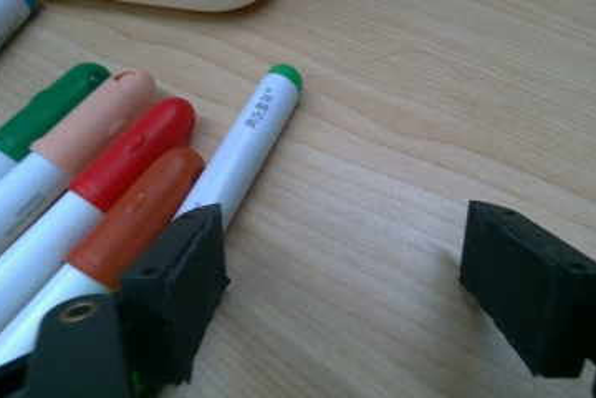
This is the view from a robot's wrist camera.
If the image were flipped top to bottom before planning, on which side, left or right, would the green cap at (57, 100) appear?
Left.
Of right or left, which half of the picture contains the green cap at (57, 100)?
Left.
